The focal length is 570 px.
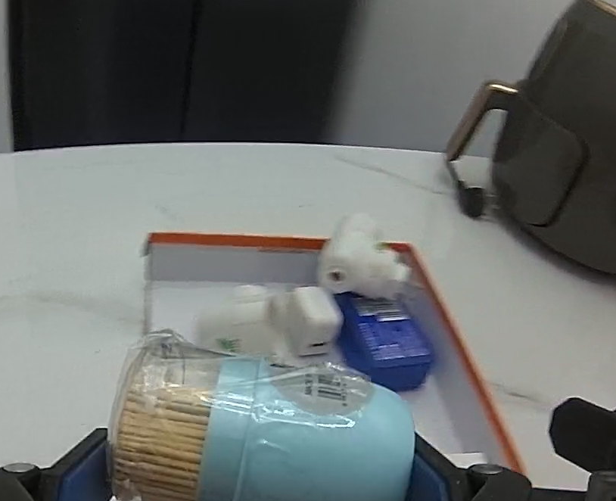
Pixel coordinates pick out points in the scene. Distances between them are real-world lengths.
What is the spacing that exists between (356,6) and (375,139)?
1.250 ft

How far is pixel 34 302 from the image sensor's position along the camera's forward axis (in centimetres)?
41.6

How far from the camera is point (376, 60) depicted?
1.45 m

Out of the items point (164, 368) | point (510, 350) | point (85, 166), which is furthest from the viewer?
point (85, 166)

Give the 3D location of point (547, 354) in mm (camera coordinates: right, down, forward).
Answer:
(231, 94, 503)

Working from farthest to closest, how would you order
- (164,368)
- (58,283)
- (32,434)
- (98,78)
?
(98,78) → (58,283) → (32,434) → (164,368)

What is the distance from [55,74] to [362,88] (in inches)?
31.80

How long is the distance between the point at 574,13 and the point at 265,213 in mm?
430

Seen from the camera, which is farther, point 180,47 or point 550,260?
point 180,47

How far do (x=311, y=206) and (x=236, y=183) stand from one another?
86 millimetres

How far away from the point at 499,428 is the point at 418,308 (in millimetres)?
140

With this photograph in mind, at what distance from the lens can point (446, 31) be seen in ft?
3.87

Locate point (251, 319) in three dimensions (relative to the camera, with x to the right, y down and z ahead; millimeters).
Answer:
(-37, 46, 374)

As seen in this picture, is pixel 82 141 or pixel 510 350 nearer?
pixel 510 350

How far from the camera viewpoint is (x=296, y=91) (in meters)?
1.53

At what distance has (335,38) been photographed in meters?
1.47

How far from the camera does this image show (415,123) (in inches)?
52.63

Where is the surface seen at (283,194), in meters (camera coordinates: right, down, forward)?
(-0.026, -0.061, 0.618)

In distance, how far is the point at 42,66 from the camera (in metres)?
1.21

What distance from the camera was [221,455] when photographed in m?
0.11

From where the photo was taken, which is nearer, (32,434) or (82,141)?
(32,434)

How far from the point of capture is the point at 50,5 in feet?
3.70

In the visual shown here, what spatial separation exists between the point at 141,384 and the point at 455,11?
1216mm
